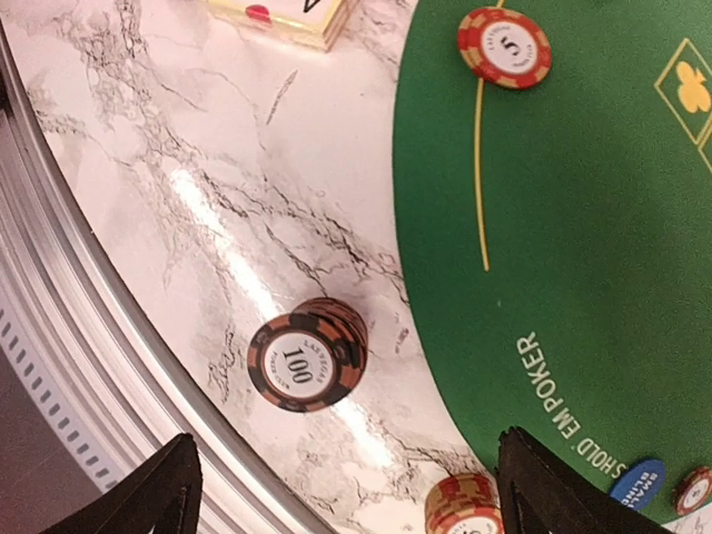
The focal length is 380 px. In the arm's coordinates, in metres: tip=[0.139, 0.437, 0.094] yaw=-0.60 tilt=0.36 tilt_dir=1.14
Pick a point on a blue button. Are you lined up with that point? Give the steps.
Blue button: at (636, 488)
Where the gripper would land: (357, 391)
Error right in the picture ≈ 0.181 m
Error up in the picture ≈ -0.102 m
Picture right, in the arm's axes = (cos(yaw), sin(yaw)) = (cos(-0.60), sin(-0.60)) = (0.825, -0.565)
Picture up, in the arm's axes = (-sin(yaw), cos(yaw)) = (0.565, 0.825)
Move = error right * picture right + error up * picture up = 0.181 * (0.825, -0.565) + (-0.102) * (0.565, 0.825) = (0.092, -0.186) m
Goal = tip + move = (0.139, 0.437) + (0.092, -0.186) = (0.231, 0.251) m
Length of the move = sqrt(0.092^2 + (-0.186)^2) = 0.208 m
Lined up (within 0.02 m)? 0.208 >= 0.02, so no
